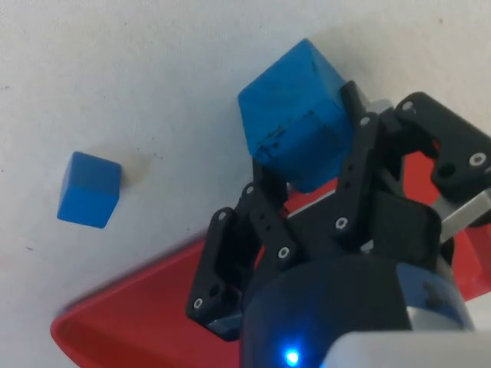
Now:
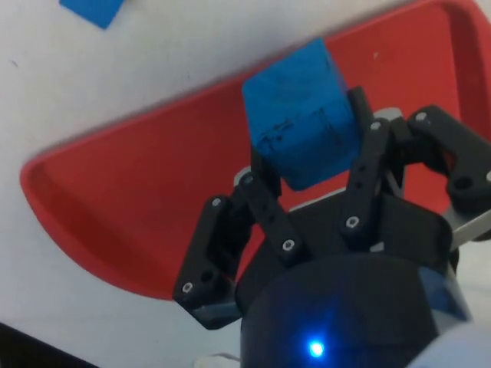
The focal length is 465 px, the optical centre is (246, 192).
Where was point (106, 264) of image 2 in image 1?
out of view
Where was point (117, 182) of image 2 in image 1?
[138, 314]
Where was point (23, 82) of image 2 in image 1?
[39, 260]
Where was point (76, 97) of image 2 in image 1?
[88, 262]
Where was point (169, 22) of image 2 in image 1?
[160, 197]
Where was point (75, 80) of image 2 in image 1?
[85, 251]
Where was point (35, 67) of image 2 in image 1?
[47, 249]
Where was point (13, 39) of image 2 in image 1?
[23, 233]
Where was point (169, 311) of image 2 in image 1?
out of view
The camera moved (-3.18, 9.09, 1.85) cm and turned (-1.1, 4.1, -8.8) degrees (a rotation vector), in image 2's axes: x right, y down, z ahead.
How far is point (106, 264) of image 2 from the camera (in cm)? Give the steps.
Match in image 1: out of view, so can't triangulate
Estimated depth: about 43.7 cm
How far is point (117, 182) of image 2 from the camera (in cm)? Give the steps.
Match in image 1: (138, 314)
Lens distortion: small
With the camera's turn undone = (138, 314) rotated by (1.1, -4.1, 8.8) degrees = (86, 286)
Disparity in y = 286 - 182 = 104 px
Pixels from centre = 286 - 192 = 94 px
Depth = (focal length * move down - pixels from centre * move ahead) / disparity = (465 * 9.09 - 94 * 1.85) / 104 = (4226.85 - 173.9) / 104 = 4052.95 / 104 = 39.0 cm
